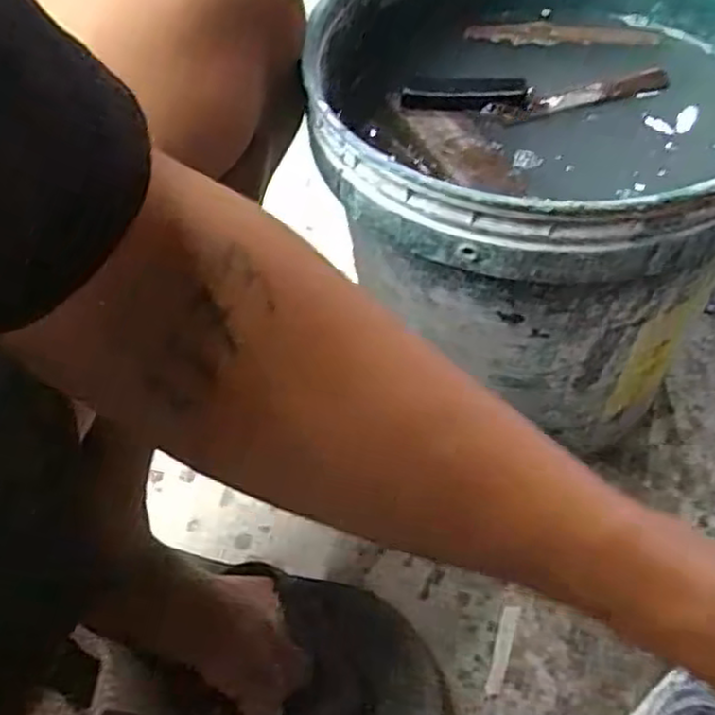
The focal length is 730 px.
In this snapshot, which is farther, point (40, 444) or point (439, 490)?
point (40, 444)

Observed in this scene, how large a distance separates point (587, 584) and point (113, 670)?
13.41 inches

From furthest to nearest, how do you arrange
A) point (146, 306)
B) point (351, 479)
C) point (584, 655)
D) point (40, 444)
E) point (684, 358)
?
point (684, 358) → point (584, 655) → point (40, 444) → point (351, 479) → point (146, 306)

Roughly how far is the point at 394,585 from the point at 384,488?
14.10 inches

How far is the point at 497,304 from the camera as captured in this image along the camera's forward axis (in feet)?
1.374

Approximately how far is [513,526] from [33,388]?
0.229 metres

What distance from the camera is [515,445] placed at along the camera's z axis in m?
0.229

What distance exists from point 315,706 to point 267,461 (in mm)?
314

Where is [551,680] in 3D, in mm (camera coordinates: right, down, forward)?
(142, 236, 526)

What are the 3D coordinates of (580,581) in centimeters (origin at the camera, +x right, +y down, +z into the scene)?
(7.4, 7.4, 23.7)

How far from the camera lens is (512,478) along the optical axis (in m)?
0.230

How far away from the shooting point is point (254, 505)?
2.045 ft

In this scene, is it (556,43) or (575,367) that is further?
(556,43)

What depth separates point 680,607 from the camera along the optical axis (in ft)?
0.745

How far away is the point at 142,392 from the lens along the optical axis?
0.744ft

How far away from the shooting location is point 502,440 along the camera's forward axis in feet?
0.749

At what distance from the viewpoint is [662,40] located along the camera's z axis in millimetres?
526

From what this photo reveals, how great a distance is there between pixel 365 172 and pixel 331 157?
1.17 inches

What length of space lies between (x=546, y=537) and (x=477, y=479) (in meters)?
0.030

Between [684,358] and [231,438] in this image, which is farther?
[684,358]

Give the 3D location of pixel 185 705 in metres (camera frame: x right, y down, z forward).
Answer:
(-0.109, 0.220, 0.466)

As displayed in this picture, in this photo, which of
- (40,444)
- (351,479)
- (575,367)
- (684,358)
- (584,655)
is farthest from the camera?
(684,358)

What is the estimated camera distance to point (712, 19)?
1.649ft
